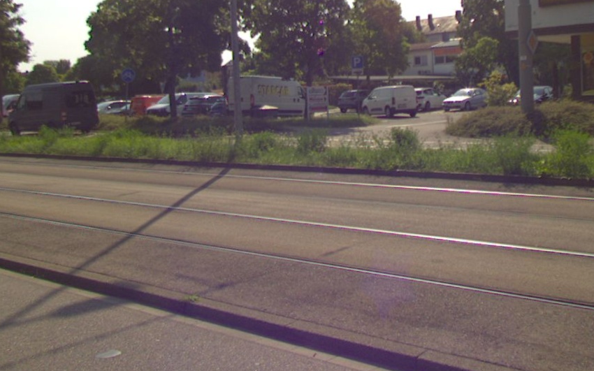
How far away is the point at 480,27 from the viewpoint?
54.4m

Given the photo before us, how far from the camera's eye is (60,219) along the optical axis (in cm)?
935

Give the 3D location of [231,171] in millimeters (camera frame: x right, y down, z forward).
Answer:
(-1327, -290, 14241)

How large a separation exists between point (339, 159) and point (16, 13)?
41.7m

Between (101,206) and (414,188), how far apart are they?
468 cm

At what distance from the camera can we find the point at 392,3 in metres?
55.2

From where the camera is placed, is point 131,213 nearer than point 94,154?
Yes

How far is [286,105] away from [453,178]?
1143 inches

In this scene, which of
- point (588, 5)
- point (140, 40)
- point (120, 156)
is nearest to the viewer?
point (120, 156)

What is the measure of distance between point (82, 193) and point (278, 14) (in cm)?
2369

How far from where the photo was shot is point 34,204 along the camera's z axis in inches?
427

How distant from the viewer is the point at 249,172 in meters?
13.7

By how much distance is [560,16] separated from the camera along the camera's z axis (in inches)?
1053

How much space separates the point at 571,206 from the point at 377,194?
281 centimetres

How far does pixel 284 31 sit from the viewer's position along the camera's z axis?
1456 inches

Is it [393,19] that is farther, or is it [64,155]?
[393,19]

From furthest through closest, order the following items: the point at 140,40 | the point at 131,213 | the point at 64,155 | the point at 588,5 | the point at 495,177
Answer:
the point at 140,40, the point at 588,5, the point at 64,155, the point at 495,177, the point at 131,213

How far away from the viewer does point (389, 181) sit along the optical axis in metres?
11.5

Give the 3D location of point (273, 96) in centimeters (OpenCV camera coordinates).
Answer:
(-132, -486, 3877)

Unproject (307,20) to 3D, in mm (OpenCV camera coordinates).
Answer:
(549, -7983, 34111)

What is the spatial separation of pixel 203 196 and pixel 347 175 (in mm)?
2889

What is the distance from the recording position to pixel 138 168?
623 inches

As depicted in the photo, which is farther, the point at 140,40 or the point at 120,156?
the point at 140,40
